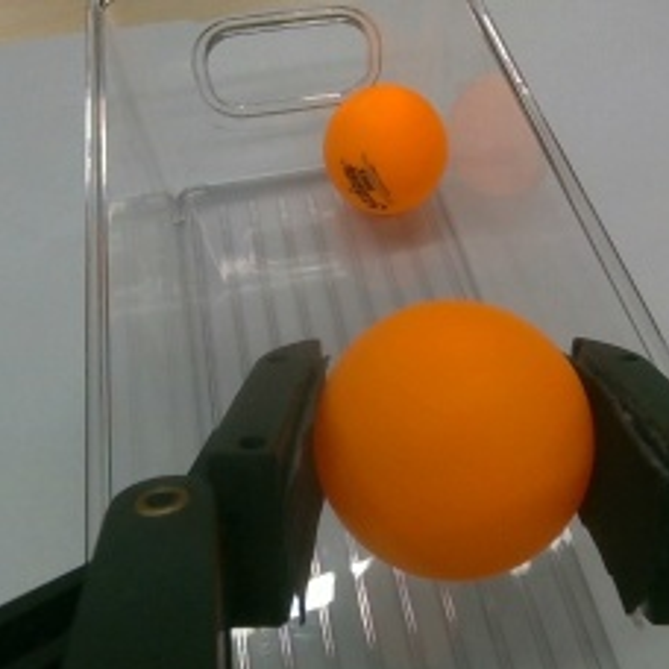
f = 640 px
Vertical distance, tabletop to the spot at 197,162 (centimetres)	0
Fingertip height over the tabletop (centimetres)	7
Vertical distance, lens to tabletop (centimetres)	17
